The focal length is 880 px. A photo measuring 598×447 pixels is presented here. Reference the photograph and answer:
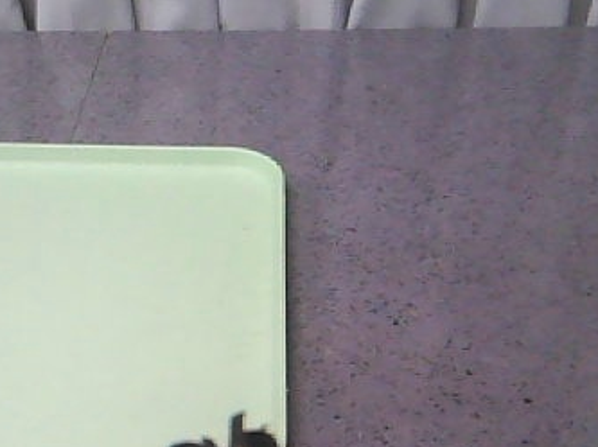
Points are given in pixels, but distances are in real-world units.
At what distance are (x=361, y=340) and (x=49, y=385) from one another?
0.145m

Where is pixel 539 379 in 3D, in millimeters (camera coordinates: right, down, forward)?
(105, 69, 400)

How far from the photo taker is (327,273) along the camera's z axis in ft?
1.498

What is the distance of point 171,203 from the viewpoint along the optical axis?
0.501 metres

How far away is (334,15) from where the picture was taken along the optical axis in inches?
27.96

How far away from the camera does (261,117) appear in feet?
1.950

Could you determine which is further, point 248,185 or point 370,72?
point 370,72

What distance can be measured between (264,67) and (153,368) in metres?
0.327

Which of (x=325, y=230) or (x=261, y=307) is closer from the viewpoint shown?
(x=261, y=307)

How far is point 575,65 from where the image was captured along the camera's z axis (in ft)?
2.200

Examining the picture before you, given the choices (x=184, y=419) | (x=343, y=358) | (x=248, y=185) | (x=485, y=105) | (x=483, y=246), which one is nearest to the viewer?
(x=184, y=419)

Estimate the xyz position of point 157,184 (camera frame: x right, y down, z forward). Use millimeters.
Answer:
(-84, -24, 519)

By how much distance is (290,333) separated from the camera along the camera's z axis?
1.370ft

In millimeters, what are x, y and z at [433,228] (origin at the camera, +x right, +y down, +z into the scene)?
(73, 3, 494)

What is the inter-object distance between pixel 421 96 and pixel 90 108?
0.744 ft

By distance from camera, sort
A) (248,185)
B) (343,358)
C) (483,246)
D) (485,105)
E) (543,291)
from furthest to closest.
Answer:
(485,105), (248,185), (483,246), (543,291), (343,358)

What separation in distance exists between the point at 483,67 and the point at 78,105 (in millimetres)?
293

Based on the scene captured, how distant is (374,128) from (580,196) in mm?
135

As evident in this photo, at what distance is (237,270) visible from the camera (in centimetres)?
45.3

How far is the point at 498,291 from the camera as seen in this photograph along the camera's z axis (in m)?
0.449

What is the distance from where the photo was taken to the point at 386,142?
1.875 feet

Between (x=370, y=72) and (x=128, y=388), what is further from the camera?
(x=370, y=72)

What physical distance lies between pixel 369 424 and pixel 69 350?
0.457 ft
